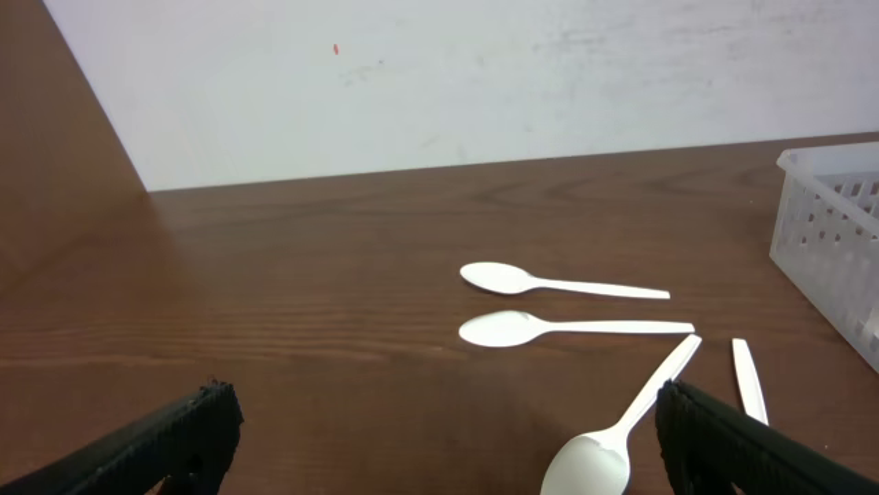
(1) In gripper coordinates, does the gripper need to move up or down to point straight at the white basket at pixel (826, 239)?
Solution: down
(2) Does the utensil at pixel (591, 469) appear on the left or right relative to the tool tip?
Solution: right
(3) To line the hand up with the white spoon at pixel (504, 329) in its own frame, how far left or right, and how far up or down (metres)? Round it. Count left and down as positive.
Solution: [-0.05, 0.13]
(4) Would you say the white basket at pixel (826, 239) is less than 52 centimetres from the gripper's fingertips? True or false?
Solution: True.
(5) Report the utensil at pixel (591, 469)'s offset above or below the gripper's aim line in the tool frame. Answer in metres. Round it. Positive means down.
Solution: 0.14
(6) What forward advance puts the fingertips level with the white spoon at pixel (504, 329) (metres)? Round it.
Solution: 0.21
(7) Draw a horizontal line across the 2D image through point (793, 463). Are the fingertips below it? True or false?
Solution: False.
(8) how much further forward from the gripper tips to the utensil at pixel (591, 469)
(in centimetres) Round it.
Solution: 9
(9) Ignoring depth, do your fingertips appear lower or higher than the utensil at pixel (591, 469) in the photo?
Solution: Higher.
